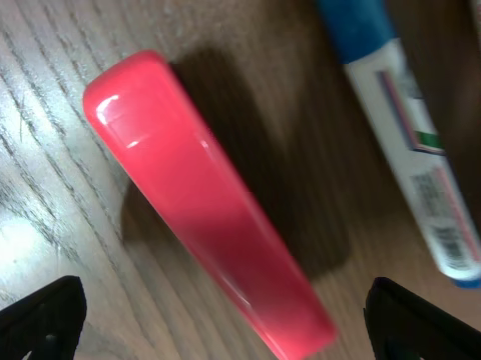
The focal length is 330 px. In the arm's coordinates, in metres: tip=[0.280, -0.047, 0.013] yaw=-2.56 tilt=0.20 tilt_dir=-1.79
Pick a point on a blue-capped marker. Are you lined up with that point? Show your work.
Blue-capped marker: at (366, 40)
Spot straight below the gripper: (219, 295)
Gap right in the image ≈ 0.043 m
Gap up in the image ≈ 0.071 m
Image right, in the arm's axes = (cos(yaw), sin(yaw)) = (cos(-2.56), sin(-2.56)) = (-0.836, -0.549)
Image up, in the arm's axes = (-sin(yaw), cos(yaw)) = (0.549, -0.836)
Move = gap right × image right + gap up × image up = 0.043 × (-0.836, -0.549) + 0.071 × (0.549, -0.836) = (0.003, -0.083) m
New position = tip + move = (0.280, -0.047) + (0.003, -0.083) = (0.283, -0.130) m
Length of the move = √(0.003² + (-0.083)²) = 0.083 m
Lined up (within 0.02 m)? 0.083 ≥ 0.02, so no
